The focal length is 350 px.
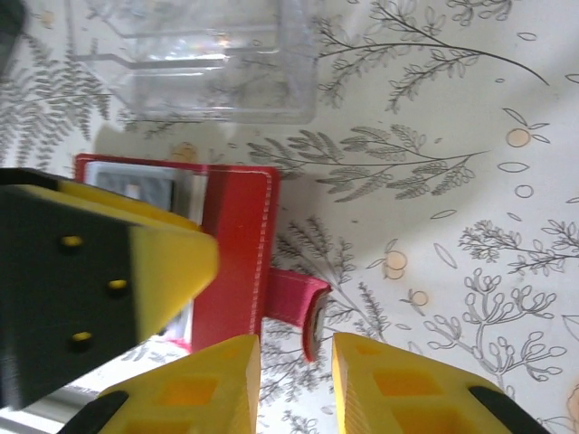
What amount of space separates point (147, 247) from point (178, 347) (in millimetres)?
124

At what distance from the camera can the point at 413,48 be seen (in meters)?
0.159

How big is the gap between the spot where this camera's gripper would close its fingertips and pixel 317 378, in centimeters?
10.1

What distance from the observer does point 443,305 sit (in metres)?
0.161

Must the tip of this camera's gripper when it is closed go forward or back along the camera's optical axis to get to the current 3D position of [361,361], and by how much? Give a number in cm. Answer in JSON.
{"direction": "back", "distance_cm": 1.9}

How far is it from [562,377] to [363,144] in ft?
0.433

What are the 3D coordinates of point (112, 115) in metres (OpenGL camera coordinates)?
(-0.109, 0.061, -0.212)

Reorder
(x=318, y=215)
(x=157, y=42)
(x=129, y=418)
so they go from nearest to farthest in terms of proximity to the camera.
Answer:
(x=129, y=418), (x=318, y=215), (x=157, y=42)

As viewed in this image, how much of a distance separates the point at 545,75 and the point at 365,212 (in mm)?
93

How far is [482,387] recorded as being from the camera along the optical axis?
0.206 feet

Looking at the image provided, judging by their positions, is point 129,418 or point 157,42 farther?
point 157,42

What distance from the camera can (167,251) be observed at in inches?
4.31

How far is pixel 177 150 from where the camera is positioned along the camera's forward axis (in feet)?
0.654

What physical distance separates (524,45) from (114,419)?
0.186 meters

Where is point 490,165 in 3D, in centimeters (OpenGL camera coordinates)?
(8.6, 2.2, -15.2)

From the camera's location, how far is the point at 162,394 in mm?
65

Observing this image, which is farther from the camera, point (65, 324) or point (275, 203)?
point (275, 203)

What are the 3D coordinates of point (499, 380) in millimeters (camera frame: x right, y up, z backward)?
(92, -73, -155)

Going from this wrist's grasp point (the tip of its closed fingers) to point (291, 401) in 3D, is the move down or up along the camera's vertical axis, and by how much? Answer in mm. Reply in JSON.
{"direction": "down", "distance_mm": 62}

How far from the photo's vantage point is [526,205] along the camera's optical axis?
0.149 m

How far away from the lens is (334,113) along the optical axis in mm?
172

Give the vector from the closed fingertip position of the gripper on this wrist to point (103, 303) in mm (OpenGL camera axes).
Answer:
(-54, 11, -5)

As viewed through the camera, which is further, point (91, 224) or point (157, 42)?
point (157, 42)

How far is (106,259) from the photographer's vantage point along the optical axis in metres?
0.097

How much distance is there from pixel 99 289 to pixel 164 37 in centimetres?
15.9

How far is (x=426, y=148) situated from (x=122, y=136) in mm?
171

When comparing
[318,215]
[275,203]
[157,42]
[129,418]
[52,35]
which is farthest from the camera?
[52,35]
